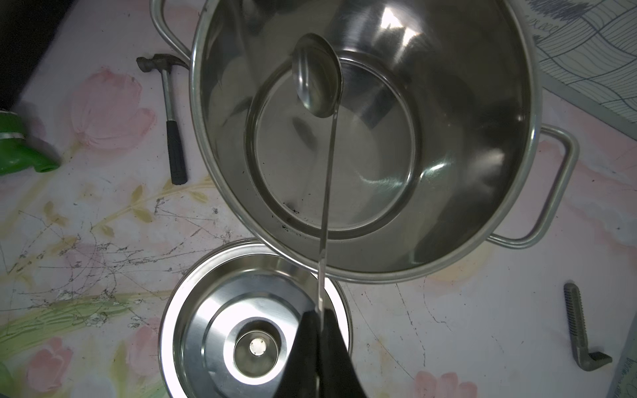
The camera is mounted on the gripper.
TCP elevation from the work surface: 0.23 m.
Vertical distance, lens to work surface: 0.33 m.
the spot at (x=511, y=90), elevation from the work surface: 0.15 m.
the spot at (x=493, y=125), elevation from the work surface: 0.13 m.
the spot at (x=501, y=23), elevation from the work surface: 0.16 m.
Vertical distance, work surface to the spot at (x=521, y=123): 0.16 m.
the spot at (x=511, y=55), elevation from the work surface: 0.16 m.
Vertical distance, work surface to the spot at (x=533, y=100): 0.17 m.
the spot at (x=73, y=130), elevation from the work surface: 0.00 m.
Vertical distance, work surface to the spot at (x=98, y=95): 0.00 m.
